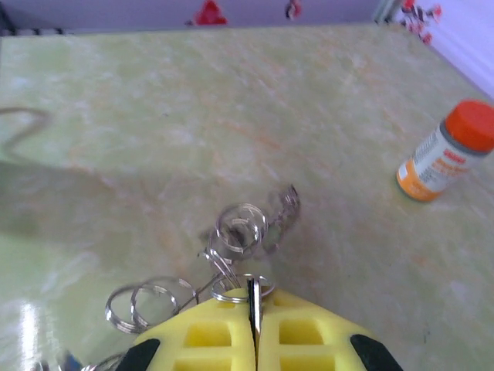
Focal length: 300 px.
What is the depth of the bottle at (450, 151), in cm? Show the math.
True size ≈ 4.9 cm
Edges: (431, 133), (468, 169)
Apparent size = √((468 - 431)² + (169 - 133)²) = 52 px
Distance from the camera = focal length × true size / apparent size = 300 × 4.9 / 52 = 28.3 cm
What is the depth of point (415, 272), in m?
0.29
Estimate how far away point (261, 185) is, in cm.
32.4
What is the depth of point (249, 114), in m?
0.39
